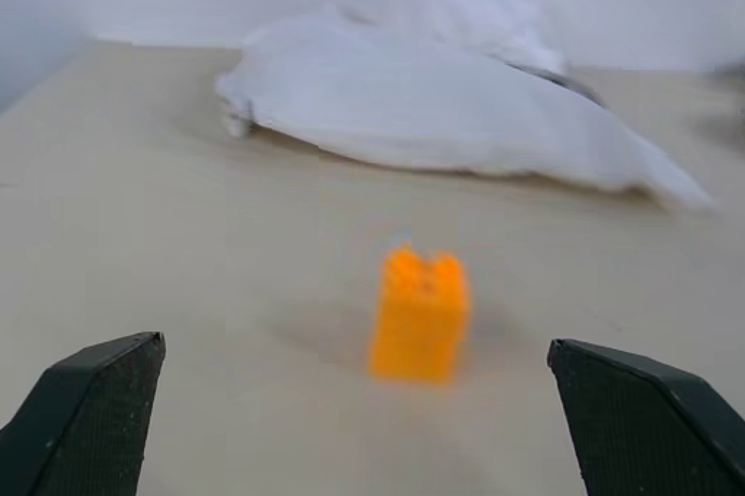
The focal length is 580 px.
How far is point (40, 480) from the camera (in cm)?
5.9
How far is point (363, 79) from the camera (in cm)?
39.3
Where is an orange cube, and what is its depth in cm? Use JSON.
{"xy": [424, 310], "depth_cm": 20.7}
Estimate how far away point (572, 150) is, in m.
0.35
